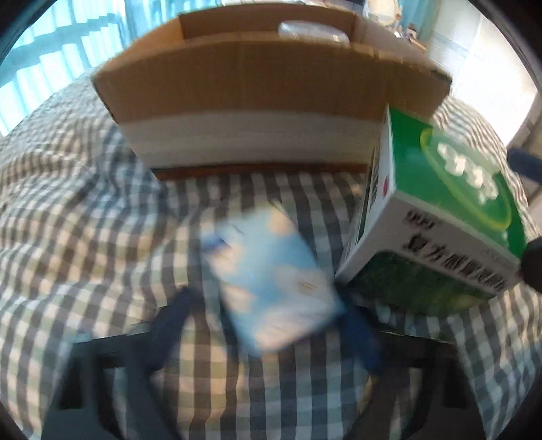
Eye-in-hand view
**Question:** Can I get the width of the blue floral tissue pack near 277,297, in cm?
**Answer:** About 5.3 cm across.

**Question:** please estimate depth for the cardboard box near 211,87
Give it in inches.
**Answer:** It's roughly 3.3 in from the lens.

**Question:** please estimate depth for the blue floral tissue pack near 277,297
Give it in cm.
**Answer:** Somewhere near 9.7 cm.

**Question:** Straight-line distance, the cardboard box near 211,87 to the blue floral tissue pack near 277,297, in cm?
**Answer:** Looks like 10.9 cm.

